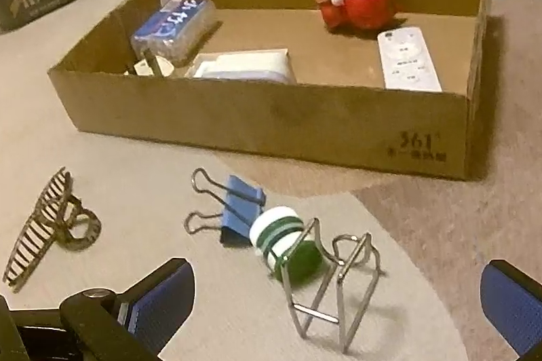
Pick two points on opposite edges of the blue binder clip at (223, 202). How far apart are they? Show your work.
Physical size ≈ 3.7 cm
Endpoints: (215, 229), (233, 175)
Size in pixels = √((233 - 215)² + (229 - 175)²) = 57 px
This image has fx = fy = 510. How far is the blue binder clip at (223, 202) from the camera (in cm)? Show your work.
Distance = focal length · physical size / size in pixels = 510 · 3.7 / 57 = 33.1 cm
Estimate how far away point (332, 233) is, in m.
0.30
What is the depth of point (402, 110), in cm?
29.0
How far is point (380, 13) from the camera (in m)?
0.43
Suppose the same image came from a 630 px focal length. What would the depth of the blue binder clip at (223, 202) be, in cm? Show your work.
Distance = focal length · physical size / size in pixels = 630 · 3.7 / 57 = 40.9 cm
